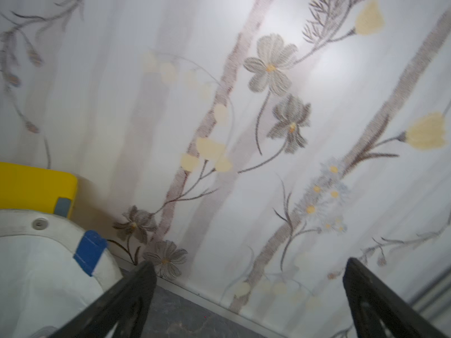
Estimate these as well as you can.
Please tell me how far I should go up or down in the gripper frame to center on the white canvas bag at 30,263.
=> down by 4.2 in
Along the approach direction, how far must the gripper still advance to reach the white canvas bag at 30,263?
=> 3.4 in
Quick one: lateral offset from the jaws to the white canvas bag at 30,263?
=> left by 10.0 in
